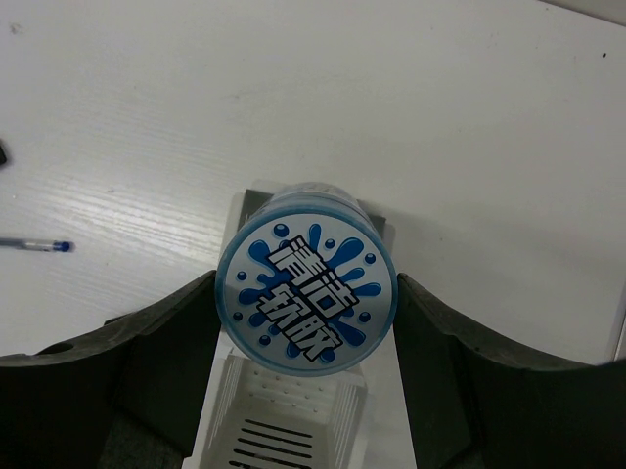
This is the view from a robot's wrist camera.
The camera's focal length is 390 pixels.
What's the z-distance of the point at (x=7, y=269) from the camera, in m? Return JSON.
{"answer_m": 0.296}
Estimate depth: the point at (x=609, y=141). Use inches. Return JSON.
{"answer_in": 12.1}
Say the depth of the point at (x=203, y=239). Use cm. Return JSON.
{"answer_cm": 29.9}
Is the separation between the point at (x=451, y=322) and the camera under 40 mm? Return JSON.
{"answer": false}
